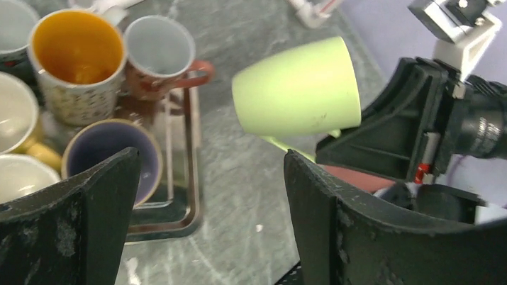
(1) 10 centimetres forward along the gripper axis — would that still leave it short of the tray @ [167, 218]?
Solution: Nope.
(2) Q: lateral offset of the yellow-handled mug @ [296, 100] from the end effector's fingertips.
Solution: 6.6 centimetres right.
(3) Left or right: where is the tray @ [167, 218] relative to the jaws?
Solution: Left.
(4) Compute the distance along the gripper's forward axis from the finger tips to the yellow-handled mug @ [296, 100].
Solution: 9.2 centimetres.
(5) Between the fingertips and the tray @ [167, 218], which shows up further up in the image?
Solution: The fingertips.
